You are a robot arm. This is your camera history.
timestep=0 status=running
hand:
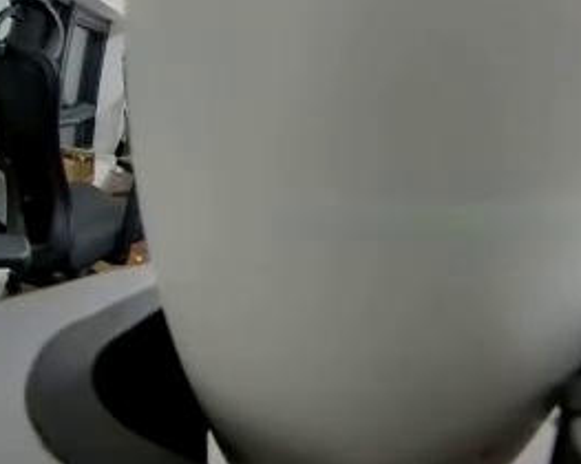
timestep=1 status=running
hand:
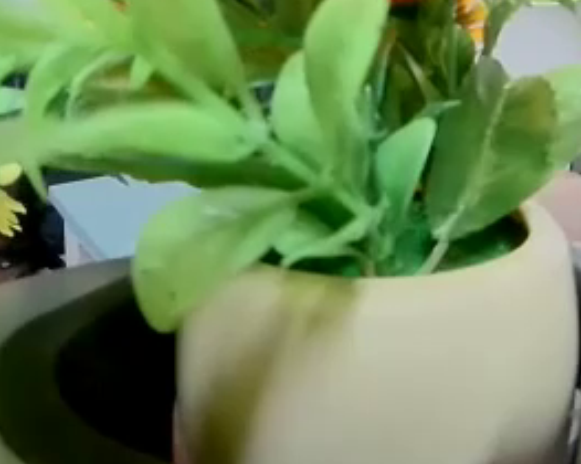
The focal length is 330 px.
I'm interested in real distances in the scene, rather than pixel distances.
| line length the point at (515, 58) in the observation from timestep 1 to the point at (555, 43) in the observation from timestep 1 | 40.9 centimetres. |
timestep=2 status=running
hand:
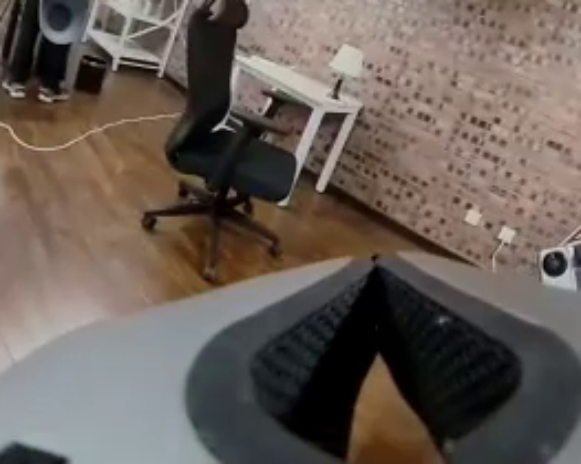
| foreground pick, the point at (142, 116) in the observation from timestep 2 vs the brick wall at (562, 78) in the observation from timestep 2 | The brick wall at (562, 78) in the observation from timestep 2. |
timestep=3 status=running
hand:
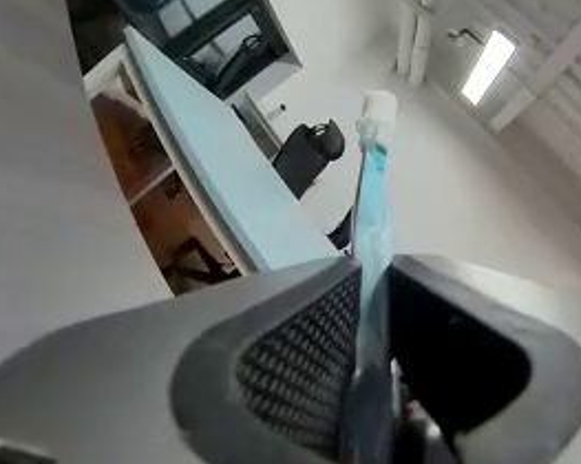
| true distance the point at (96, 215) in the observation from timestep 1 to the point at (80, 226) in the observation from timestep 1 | 3.5 centimetres. |
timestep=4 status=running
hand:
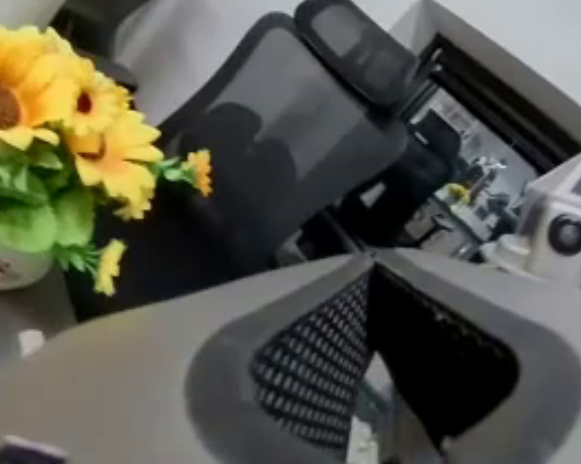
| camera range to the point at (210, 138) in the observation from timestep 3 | 94.3 centimetres. |
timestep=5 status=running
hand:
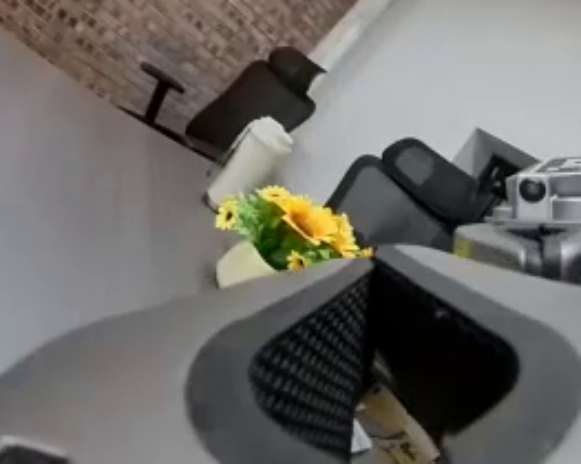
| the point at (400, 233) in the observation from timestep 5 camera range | 102.9 centimetres. |
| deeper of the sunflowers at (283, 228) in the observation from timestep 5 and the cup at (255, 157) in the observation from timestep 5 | The cup. |
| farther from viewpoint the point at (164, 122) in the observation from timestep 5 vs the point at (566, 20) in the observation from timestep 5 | The point at (164, 122) in the observation from timestep 5. |
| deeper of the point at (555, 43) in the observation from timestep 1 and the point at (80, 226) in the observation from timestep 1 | The point at (555, 43) in the observation from timestep 1. |
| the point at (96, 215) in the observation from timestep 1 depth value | 54.5 centimetres. |
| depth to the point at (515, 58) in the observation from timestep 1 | 223.7 centimetres. |
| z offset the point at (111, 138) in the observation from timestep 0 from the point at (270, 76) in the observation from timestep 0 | 292.7 centimetres. |
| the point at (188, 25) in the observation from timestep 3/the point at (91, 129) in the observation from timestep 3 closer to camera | The point at (91, 129) in the observation from timestep 3. |
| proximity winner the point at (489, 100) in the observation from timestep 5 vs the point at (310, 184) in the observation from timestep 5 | The point at (489, 100) in the observation from timestep 5. |
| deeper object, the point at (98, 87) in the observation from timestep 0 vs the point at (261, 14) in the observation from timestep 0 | The point at (98, 87) in the observation from timestep 0. |
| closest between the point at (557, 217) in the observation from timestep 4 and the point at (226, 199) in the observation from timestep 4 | The point at (557, 217) in the observation from timestep 4. |
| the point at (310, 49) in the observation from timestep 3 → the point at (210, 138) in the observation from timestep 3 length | 252.8 centimetres. |
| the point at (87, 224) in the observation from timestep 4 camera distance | 19.4 centimetres. |
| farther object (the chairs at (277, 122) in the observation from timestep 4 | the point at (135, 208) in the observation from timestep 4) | The chairs at (277, 122) in the observation from timestep 4. |
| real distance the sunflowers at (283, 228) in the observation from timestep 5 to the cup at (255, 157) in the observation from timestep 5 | 18.9 centimetres. |
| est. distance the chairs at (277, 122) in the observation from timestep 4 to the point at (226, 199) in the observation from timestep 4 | 21.8 centimetres. |
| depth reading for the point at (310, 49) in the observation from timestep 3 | 293.9 centimetres. |
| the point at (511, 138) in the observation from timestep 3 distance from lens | 316.9 centimetres. |
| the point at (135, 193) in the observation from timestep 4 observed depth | 20.2 centimetres. |
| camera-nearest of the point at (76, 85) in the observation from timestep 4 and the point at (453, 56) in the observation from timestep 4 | The point at (76, 85) in the observation from timestep 4. |
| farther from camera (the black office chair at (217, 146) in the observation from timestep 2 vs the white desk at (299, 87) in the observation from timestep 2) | The white desk. |
